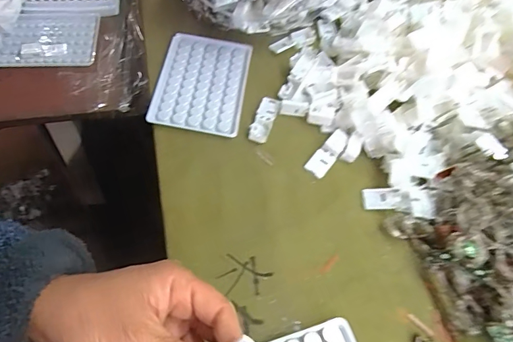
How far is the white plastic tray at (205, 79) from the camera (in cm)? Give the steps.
Opposite edges: (208, 37), (190, 131)
Actual size ~ 10.5 cm
Apparent size = sqrt((208 - 190)**2 + (131 - 37)**2) = 96 px
Focal length ~ 400 px
Depth = focal length * actual size / apparent size = 400 * 10.5 / 96 = 43.8 cm
